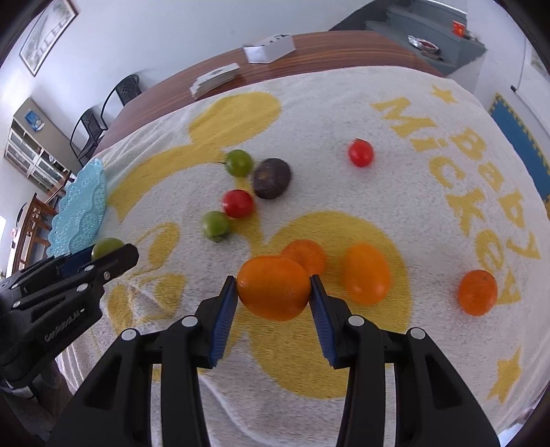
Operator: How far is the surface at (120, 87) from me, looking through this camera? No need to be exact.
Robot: roughly 139 centimeters
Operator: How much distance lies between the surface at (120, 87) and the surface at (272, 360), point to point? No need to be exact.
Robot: roughly 253 centimeters
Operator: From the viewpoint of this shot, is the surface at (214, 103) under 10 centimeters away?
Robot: no
